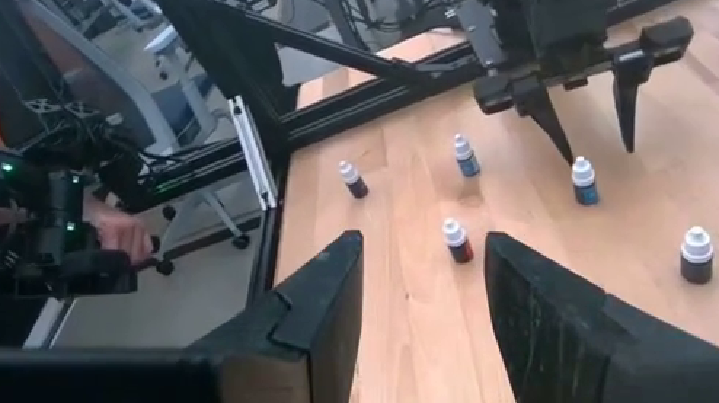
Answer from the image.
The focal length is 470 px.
Distance between end-effector fingertips and the white cap at (697,242)? [centimeters] Answer: 27.9
